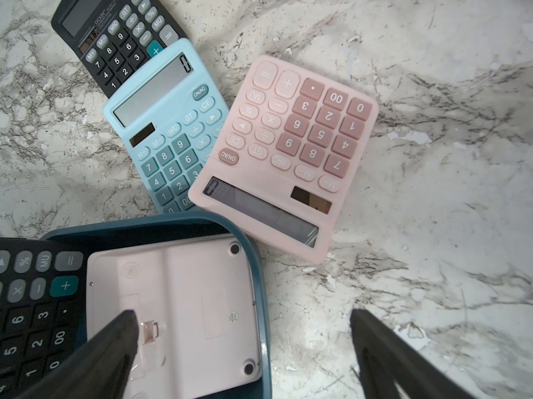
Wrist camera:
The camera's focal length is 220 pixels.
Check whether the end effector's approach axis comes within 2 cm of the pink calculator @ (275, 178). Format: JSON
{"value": false}
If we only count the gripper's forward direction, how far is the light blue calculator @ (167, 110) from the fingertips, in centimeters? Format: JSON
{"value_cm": 17.3}
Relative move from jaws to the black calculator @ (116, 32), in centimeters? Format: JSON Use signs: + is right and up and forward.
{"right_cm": -14.4, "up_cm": 13.3, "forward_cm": 24.4}
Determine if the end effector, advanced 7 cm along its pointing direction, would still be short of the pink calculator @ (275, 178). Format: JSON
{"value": true}
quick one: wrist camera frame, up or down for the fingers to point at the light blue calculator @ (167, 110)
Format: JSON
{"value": "up"}
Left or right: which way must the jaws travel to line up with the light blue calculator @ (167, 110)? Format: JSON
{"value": "left"}
